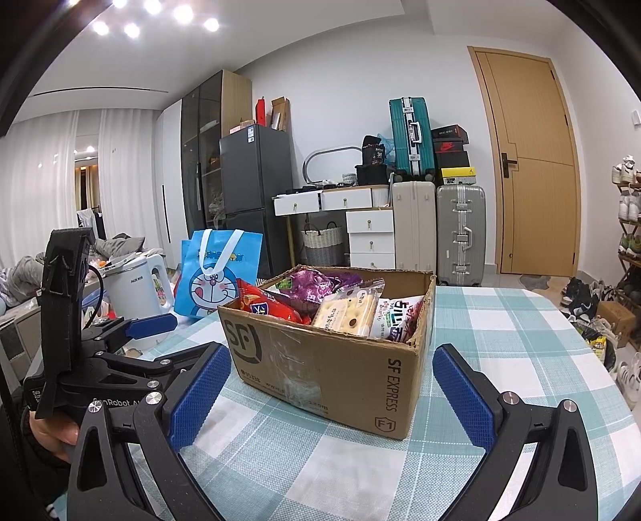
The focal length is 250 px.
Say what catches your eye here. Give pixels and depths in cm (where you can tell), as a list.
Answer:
- red bag [272, 306]: 25.3 cm
- blue Doraemon tote bag [216, 277]
- white kettle [136, 289]: 50.1 cm
- open brown SF cardboard box [332, 360]: 18.5 cm

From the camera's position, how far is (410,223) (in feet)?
5.775

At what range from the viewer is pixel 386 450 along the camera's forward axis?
0.179m

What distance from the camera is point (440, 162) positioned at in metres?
1.649

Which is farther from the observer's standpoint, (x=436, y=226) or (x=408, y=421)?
(x=436, y=226)

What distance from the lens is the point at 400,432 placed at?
7.09 inches

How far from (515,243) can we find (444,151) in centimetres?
110.4

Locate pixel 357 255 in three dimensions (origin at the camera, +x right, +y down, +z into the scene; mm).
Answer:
(217, -179, 2062)

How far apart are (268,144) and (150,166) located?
2288 mm

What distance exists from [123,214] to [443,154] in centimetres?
398.7

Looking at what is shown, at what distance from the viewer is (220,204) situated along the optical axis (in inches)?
100.62

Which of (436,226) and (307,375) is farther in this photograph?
(436,226)

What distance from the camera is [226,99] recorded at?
6.872 feet

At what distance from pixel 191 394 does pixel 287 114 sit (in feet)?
9.616

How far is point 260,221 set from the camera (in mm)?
2237

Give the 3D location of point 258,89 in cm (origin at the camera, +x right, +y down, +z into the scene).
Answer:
(-91.1, -234.3, 231.5)

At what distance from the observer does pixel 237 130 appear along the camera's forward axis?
2.070 meters

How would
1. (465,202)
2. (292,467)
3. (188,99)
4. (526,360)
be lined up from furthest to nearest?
(188,99) > (465,202) > (526,360) > (292,467)
